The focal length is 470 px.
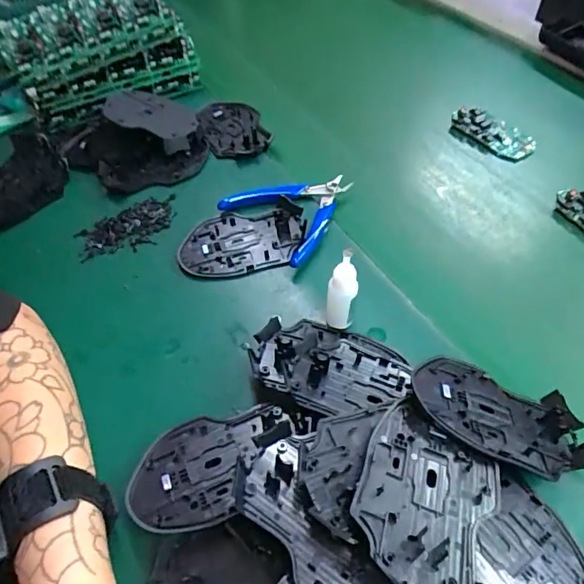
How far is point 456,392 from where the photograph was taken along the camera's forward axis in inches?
12.27

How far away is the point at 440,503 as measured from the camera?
258mm

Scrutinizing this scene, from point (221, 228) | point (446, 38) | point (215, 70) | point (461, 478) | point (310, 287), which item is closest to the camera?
point (461, 478)

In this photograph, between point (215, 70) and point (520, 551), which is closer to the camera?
point (520, 551)

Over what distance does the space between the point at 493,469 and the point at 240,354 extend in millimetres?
190

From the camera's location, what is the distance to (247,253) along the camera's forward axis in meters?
0.42

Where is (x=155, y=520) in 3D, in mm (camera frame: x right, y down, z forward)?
(-80, 135, 279)

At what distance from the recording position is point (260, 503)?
0.27 m

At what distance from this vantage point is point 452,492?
26.5 centimetres

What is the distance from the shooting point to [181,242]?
1.451ft

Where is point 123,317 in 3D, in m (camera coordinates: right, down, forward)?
(-0.144, 0.022, 0.403)

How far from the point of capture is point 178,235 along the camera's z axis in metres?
0.45

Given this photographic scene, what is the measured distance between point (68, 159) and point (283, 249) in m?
0.29

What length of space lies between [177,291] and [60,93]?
0.32 metres

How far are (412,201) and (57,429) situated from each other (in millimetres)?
363

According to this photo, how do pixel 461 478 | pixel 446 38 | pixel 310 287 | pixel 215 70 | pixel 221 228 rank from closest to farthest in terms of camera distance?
pixel 461 478
pixel 310 287
pixel 221 228
pixel 446 38
pixel 215 70

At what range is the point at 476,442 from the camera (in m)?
0.28

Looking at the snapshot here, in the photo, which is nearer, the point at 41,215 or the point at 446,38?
the point at 41,215

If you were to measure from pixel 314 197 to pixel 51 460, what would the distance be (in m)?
0.32

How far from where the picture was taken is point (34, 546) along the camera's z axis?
9.57 inches

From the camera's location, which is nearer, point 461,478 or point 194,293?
point 461,478

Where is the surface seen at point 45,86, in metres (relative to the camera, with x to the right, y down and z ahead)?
(-0.287, -0.240, 0.552)

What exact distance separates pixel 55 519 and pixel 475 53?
75.9 cm
